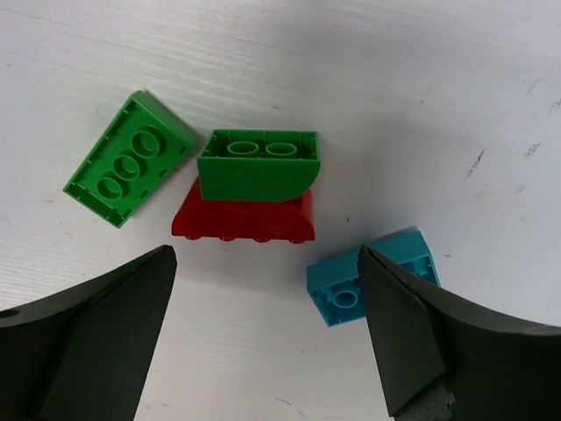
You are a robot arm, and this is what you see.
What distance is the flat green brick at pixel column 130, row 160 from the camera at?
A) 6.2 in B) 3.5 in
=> A
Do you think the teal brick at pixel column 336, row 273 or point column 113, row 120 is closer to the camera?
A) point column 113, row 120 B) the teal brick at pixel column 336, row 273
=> A
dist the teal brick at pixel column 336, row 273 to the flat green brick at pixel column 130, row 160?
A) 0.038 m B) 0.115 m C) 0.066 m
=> B
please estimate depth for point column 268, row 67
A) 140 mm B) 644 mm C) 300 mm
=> A
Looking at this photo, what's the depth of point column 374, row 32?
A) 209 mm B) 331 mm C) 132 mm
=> C
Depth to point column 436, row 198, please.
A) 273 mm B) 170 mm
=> B
